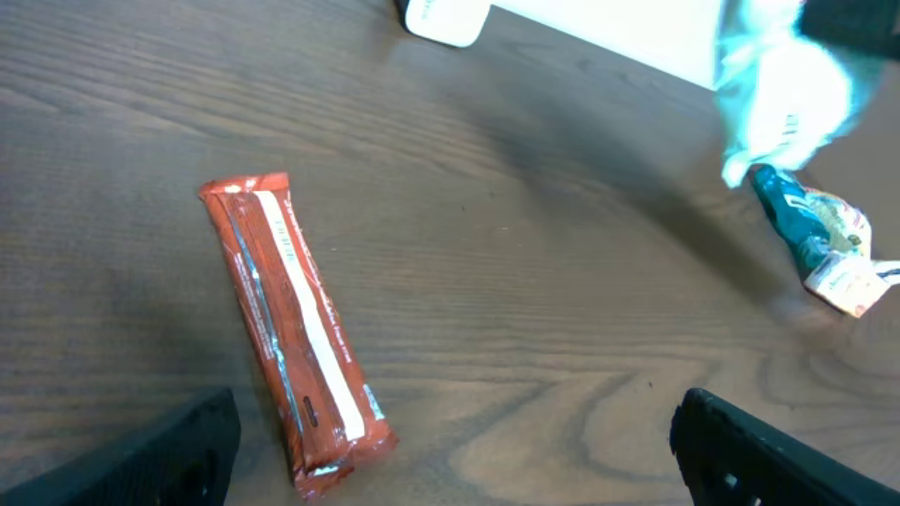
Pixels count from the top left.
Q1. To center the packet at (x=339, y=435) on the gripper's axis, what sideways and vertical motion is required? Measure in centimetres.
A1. It's 5.1 centimetres to the left and 9.5 centimetres down in the gripper's frame.

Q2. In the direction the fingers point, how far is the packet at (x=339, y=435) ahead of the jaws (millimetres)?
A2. Approximately 81 millimetres.

